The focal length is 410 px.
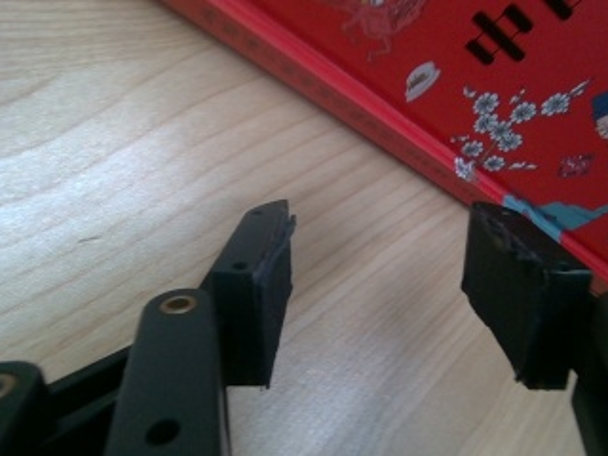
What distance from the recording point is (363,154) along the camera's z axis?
134 millimetres

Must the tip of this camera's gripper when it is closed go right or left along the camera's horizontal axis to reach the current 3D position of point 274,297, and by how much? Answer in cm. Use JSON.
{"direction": "left", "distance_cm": 2.5}

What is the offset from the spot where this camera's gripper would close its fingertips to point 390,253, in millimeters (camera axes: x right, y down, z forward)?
(9, 6, 20)

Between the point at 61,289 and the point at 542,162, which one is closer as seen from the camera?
the point at 61,289

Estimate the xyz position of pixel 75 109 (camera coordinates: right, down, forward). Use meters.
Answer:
(-0.050, -0.026, 0.095)

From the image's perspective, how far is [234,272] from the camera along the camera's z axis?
69mm

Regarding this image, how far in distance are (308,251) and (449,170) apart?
5.5 cm

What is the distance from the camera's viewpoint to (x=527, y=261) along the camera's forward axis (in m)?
0.06

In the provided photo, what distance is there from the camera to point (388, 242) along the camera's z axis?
5.15 inches

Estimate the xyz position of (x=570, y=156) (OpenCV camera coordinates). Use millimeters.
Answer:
(81, -22, 118)

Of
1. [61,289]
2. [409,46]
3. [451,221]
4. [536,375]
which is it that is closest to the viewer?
[536,375]

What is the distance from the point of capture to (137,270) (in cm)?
9.4

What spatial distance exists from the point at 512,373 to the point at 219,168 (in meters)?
0.12

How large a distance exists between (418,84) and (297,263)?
0.06 m

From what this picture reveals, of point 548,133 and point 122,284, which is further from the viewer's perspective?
point 548,133

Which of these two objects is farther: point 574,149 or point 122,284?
point 574,149

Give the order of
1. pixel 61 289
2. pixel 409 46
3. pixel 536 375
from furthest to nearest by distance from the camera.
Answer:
pixel 409 46 → pixel 61 289 → pixel 536 375

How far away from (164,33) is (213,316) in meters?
0.08

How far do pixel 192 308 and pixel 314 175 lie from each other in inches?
2.60

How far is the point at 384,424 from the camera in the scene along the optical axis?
4.54 inches

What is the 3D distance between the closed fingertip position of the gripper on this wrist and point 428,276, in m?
0.04

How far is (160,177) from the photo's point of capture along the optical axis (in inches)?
3.97

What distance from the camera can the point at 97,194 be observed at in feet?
0.31

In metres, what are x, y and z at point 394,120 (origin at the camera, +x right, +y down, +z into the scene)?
(0.028, -0.033, 0.124)

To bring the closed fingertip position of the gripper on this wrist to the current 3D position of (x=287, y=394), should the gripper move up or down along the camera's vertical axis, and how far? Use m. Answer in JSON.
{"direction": "down", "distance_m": 0.040}

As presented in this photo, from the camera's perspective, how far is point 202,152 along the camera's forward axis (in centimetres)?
10.8

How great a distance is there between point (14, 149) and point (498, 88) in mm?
117
